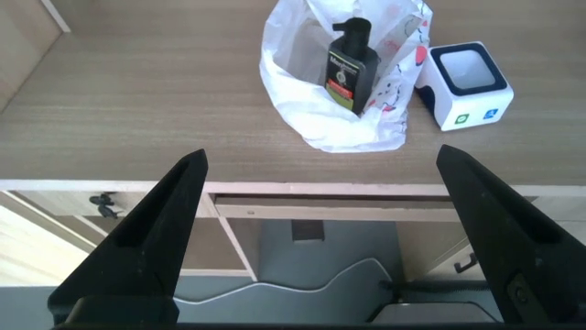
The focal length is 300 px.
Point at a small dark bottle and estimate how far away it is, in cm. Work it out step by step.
Position in the image: (352, 59)
Endpoints: (328, 61), (376, 69)
Size in pixels = √((376 - 328)² + (69 - 61)²) = 49 px
True size ≈ 6.5 cm
Depth = focal length · true size / size in pixels = 300 · 6.5 / 49 = 39.8 cm
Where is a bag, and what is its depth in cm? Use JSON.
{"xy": [299, 35], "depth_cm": 48.9}
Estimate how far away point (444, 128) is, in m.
0.428
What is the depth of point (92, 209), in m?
0.485
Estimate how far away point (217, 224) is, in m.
1.001
